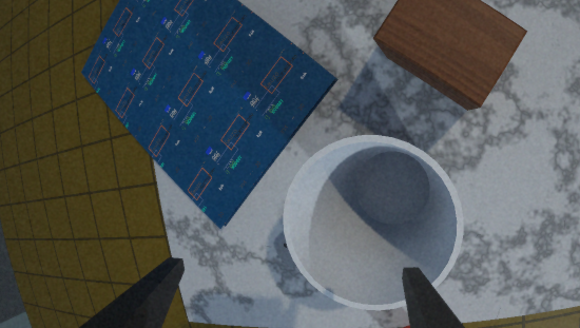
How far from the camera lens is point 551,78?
217 millimetres

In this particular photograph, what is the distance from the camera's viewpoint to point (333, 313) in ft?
0.965

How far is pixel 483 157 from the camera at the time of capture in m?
0.241

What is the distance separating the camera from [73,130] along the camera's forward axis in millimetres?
379

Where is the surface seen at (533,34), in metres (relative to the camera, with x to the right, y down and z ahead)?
(0.165, -0.090, 0.218)

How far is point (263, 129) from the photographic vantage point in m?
0.286

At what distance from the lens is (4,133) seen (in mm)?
440

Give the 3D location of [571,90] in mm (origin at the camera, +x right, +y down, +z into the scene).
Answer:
(192, -51, 213)

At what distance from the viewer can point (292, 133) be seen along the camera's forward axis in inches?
11.01

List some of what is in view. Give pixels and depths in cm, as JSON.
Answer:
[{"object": "block", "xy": [448, 38], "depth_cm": 17.7}, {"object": "book", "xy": [203, 82], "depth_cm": 30.1}, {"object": "cup", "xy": [371, 220], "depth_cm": 26.5}]

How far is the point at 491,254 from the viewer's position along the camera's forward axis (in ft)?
0.805
